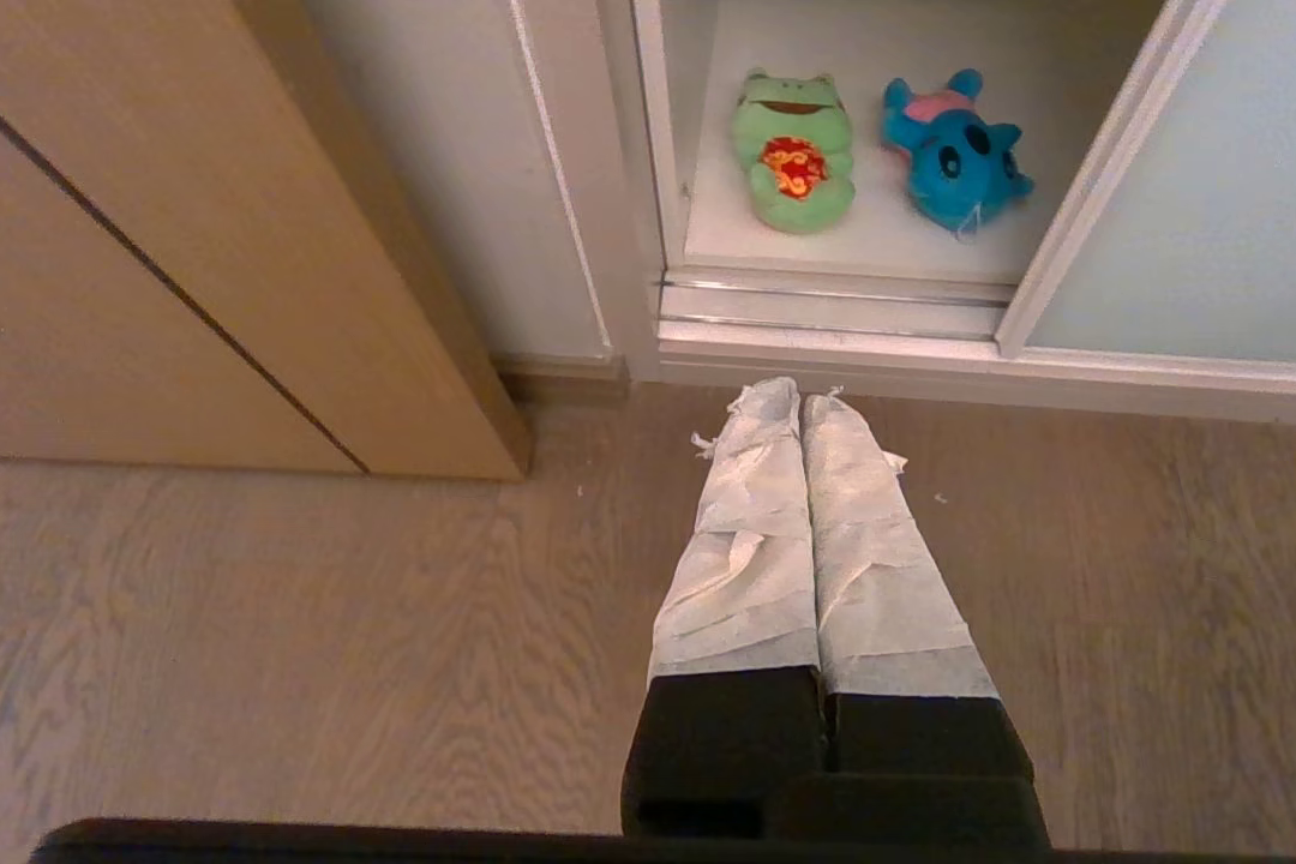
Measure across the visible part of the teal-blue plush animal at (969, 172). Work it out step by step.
Actual size ~ 14.5 cm
Opposite edges: (932, 93), (991, 217)
Apparent size = sqrt((991 - 932)**2 + (217 - 93)**2) = 137 px
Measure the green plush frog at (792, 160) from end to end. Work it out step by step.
Actual size ~ 15.9 cm
Opposite edges: (789, 79), (795, 231)
Apparent size = sqrt((795 - 789)**2 + (231 - 79)**2) = 152 px
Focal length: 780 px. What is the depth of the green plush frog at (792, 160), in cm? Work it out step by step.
Depth = focal length * actual size / apparent size = 780 * 15.9 / 152 = 81.6 cm
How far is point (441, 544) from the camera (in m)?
0.744
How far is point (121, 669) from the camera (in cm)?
70.0
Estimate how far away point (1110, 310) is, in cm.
68.1
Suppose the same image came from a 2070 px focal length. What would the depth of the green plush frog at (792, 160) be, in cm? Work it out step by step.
Depth = focal length * actual size / apparent size = 2070 * 15.9 / 152 = 216.5 cm
